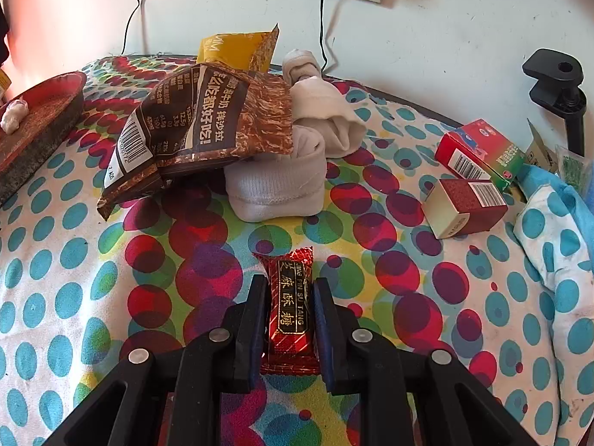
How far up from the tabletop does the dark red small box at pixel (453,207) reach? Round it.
around 3cm
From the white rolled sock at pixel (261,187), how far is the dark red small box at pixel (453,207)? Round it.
around 11cm
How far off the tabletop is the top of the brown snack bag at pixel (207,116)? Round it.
around 7cm
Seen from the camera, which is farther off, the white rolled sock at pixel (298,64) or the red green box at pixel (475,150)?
the white rolled sock
